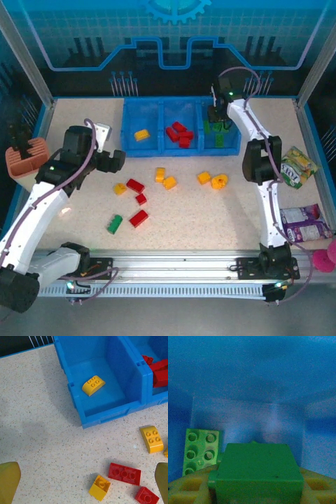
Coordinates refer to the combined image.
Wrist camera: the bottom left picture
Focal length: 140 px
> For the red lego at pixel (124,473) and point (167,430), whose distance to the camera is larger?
Out of the red lego at pixel (124,473) and point (167,430), the one further from the camera is point (167,430).
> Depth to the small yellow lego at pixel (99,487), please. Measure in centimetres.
In camera coordinates, the small yellow lego at pixel (99,487) has a depth of 28 centimetres.
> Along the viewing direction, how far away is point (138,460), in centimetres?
The depth of point (138,460) is 31 centimetres.
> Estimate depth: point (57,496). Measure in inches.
From the viewpoint of this photo, point (57,496) is 12 inches away.
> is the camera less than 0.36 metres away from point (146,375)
yes
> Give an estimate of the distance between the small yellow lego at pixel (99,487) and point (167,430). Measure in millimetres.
A string stretched from the small yellow lego at pixel (99,487) to point (167,430) would measure 213 millimetres.
